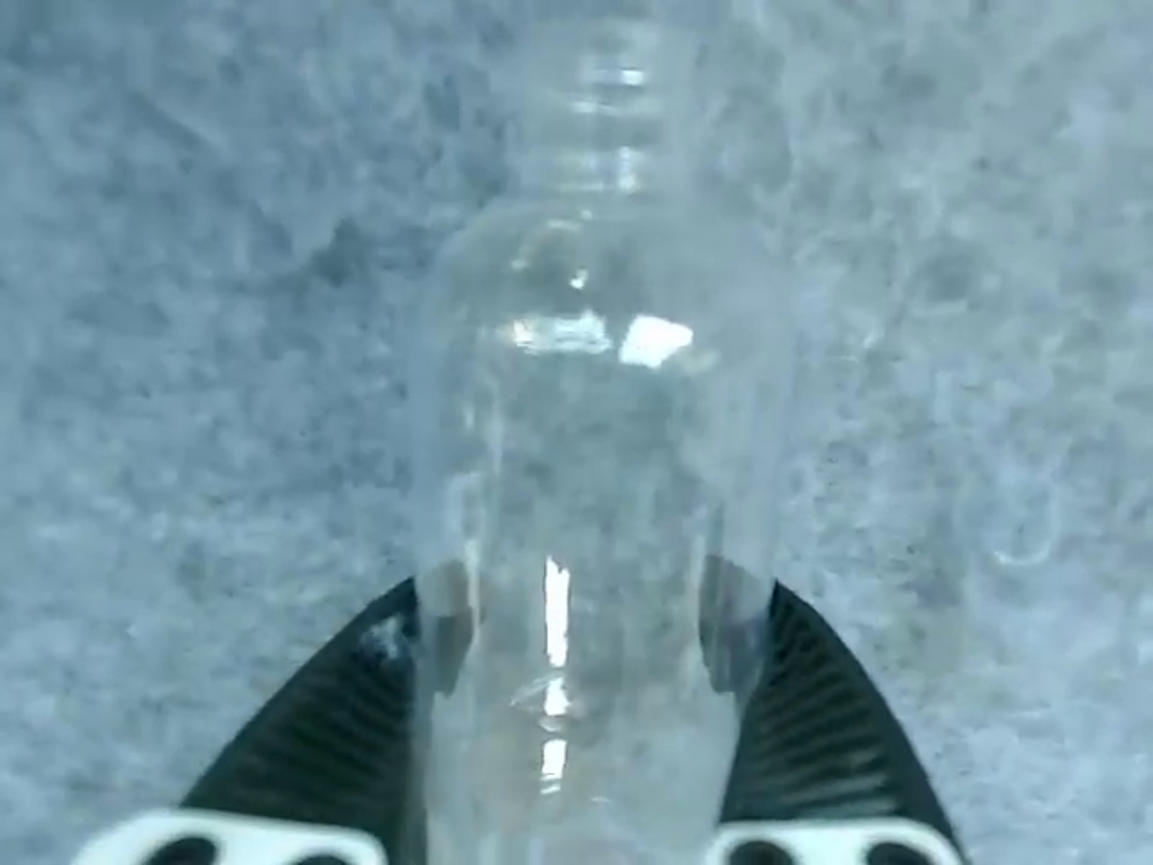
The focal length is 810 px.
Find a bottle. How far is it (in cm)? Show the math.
Pixel: (602, 377)
Opposite edges: (417, 436), (782, 436)
Size in pixels = 782 - 417 = 365 px
Physical size ≈ 5.1 cm
Distance = focal length · physical size / size in pixels = 810 · 5.1 / 365 = 11.3 cm
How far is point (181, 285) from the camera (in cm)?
10.8
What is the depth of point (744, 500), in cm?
11.3
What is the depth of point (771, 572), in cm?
12.0
